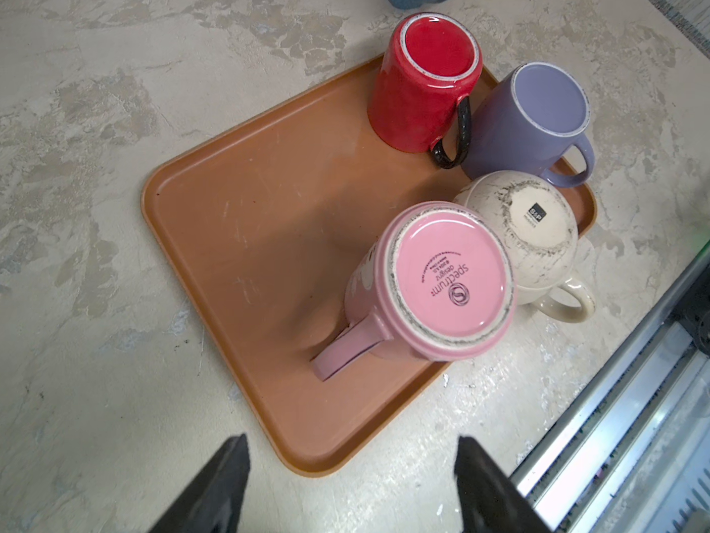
Operator: In the photo, is the red mug at pixel 430,72 further right or further left than the orange tray at pixel 268,209?
(A) left
(B) right
Robot: (B) right
Operator: From the orange tray at pixel 268,209, which vertical direction in the image leads to the red mug at pixel 430,72? Select up or down.
(A) up
(B) down
Robot: (A) up
Operator: Is the width of the red mug at pixel 430,72 smaller than 30 millimeters?
(A) No
(B) Yes
Robot: (A) No
